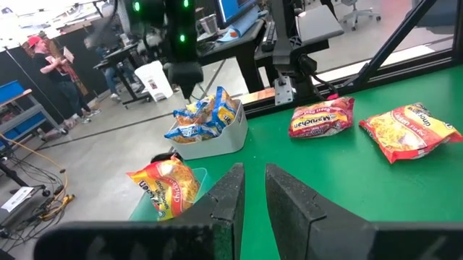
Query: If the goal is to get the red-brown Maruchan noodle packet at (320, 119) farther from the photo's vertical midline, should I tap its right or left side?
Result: Left.
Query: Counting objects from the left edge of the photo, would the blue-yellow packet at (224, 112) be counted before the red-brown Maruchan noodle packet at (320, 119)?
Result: Yes.
